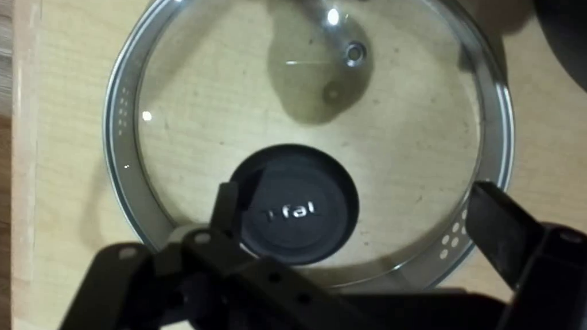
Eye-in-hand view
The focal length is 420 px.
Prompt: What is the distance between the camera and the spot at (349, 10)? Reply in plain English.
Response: Measured from the camera, the spot at (349, 10) is 213 millimetres away.

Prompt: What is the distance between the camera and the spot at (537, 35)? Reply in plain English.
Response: Measured from the camera, the spot at (537, 35) is 212 millimetres away.

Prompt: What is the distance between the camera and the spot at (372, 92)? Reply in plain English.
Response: Measured from the camera, the spot at (372, 92) is 228 millimetres away.

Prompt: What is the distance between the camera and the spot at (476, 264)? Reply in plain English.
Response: Measured from the camera, the spot at (476, 264) is 263 millimetres away.

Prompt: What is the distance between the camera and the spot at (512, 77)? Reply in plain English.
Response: Measured from the camera, the spot at (512, 77) is 221 millimetres away.

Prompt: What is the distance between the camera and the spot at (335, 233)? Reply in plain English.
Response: Measured from the camera, the spot at (335, 233) is 166 millimetres away.

